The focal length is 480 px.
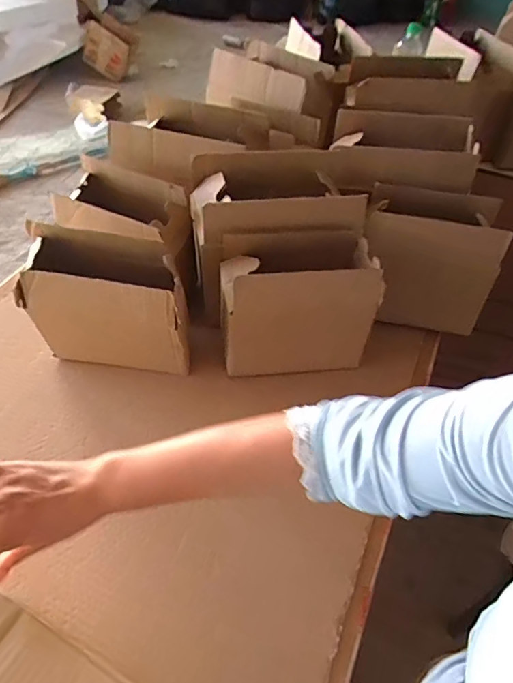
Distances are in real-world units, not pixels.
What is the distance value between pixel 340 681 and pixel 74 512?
0.31 m

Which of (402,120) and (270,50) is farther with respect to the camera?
(270,50)

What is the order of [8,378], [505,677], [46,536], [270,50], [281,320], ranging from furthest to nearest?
1. [270,50]
2. [8,378]
3. [281,320]
4. [46,536]
5. [505,677]

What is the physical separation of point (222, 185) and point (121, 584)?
51.8 centimetres

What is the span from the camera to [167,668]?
0.47 metres

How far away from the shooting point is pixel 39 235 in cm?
62.5

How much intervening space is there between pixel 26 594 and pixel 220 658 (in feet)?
0.70

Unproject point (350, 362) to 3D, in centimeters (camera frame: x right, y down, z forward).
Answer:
(13.8, 3.1, 71.1)

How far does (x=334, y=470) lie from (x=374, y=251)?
0.44 meters

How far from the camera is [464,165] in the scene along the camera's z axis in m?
0.79

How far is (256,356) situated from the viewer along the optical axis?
2.241ft

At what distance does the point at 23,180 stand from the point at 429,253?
230.6 cm

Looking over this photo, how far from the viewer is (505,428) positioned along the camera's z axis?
0.27 meters

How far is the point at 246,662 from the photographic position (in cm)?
48.4

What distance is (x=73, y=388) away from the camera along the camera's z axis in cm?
68.8

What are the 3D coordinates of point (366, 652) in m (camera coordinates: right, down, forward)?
(0.287, 0.812, 1.261)

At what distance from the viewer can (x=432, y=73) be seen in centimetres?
104.2

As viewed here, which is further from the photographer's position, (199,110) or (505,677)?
(199,110)

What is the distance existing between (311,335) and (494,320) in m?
0.90

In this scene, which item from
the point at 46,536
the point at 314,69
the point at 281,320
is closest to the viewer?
the point at 46,536

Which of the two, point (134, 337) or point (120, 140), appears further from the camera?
point (120, 140)

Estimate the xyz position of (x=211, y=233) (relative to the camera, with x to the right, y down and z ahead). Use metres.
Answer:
(-0.060, -0.145, 0.648)

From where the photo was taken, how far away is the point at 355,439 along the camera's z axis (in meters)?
0.34
